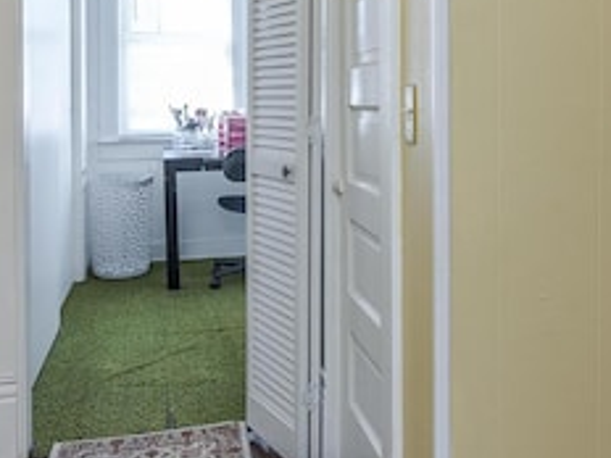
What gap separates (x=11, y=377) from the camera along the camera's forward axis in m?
2.66

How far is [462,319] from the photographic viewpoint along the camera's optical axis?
1.43 m

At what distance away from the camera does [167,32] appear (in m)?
5.39

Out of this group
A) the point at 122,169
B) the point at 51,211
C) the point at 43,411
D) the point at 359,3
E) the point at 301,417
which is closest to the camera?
the point at 359,3

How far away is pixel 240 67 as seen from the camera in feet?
18.1

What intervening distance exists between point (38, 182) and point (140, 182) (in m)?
1.86

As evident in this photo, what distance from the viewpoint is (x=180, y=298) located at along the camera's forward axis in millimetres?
4652

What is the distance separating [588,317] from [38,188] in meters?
2.49

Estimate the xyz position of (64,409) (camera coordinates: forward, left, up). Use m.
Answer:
(3.15, 0.85, -0.63)

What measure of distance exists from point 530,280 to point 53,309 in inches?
117

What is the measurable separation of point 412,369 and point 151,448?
139 cm

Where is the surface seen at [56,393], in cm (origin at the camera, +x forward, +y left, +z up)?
(331, 93, -61)

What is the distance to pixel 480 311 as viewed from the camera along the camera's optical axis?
4.70ft

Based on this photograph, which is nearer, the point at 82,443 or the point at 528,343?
the point at 528,343

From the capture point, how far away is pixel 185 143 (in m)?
5.25

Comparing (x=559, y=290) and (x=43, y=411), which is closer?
(x=559, y=290)

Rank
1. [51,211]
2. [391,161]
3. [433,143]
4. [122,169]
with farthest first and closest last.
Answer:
[122,169] → [51,211] → [391,161] → [433,143]

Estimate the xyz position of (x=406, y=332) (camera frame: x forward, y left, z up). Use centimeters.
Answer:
(169, -23, -22)

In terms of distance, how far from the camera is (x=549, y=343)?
146cm

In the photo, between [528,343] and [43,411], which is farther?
[43,411]

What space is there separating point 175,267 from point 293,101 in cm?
261

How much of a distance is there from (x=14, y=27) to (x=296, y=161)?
3.23 feet

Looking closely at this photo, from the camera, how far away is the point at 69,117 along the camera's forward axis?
14.7 feet
